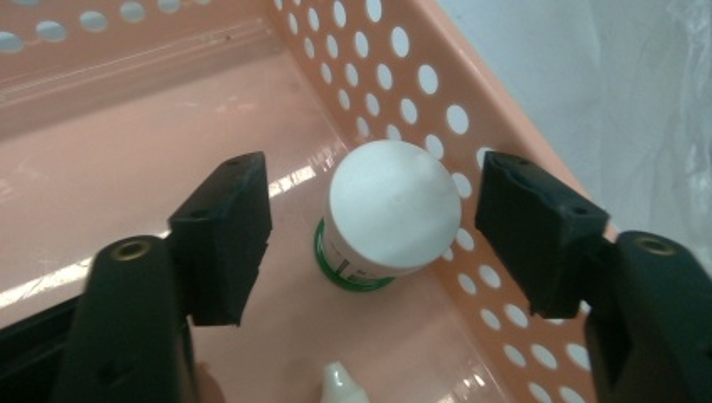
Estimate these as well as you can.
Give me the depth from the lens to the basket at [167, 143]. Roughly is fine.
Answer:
15cm
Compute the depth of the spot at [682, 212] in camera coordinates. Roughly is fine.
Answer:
19cm
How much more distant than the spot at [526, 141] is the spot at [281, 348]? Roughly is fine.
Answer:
5cm
